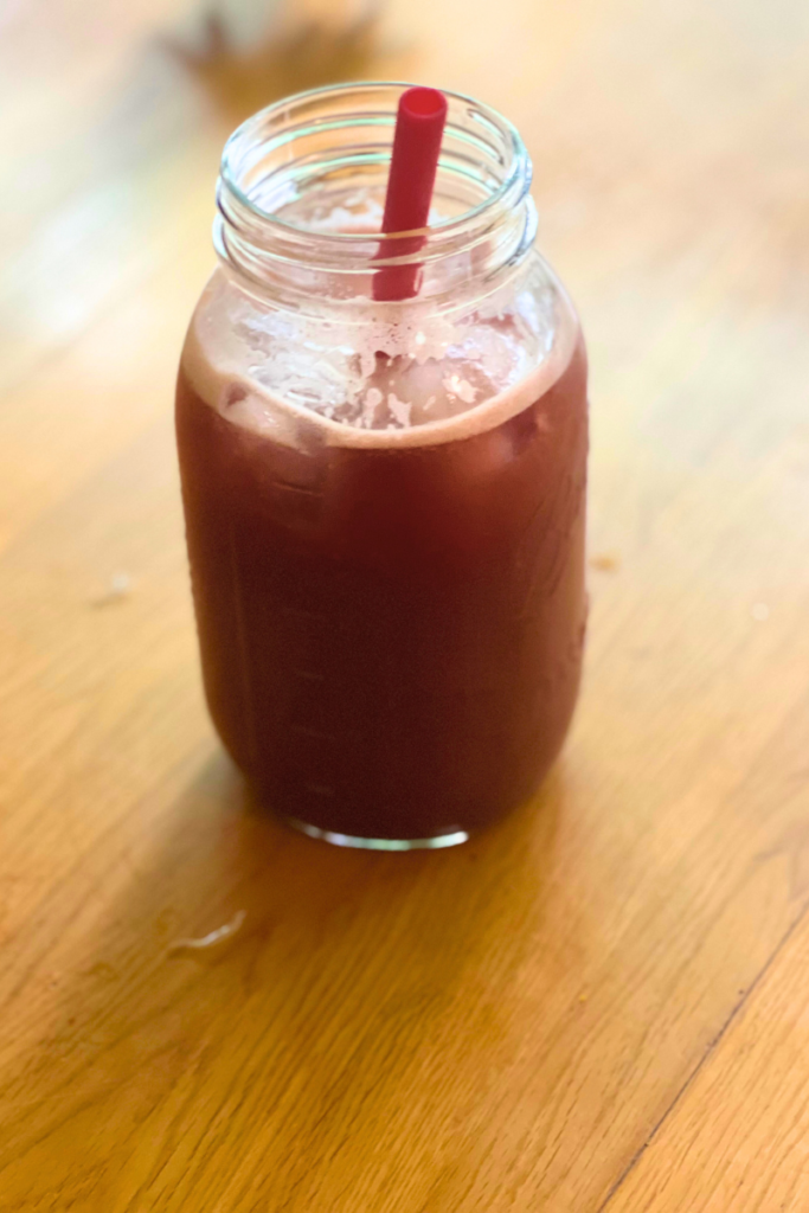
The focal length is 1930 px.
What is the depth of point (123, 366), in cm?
61.9
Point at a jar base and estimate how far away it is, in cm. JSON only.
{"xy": [378, 842], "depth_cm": 49.6}
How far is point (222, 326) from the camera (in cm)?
44.2
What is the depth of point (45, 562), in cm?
56.0
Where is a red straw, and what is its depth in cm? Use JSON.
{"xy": [410, 187], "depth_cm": 41.3}
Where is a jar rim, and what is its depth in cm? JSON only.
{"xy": [367, 88], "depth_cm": 45.9}
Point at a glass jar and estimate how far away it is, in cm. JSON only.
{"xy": [384, 477], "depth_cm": 42.0}
